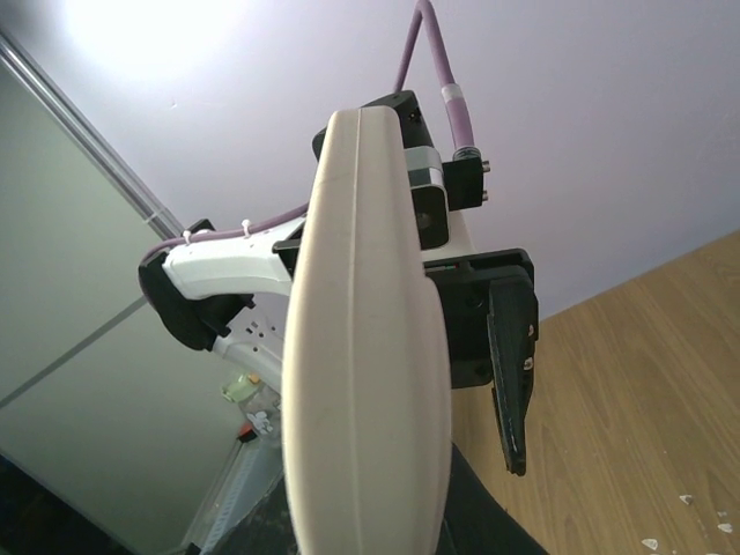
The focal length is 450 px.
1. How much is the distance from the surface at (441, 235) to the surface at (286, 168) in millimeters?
approximately 591 millimetres
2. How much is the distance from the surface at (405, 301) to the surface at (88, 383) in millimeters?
approximately 1266 millimetres
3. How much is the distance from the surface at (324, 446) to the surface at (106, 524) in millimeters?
approximately 1664 millimetres
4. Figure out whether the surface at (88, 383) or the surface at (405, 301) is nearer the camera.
the surface at (405, 301)
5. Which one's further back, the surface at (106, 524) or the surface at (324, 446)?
the surface at (106, 524)
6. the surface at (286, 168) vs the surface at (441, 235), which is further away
the surface at (286, 168)
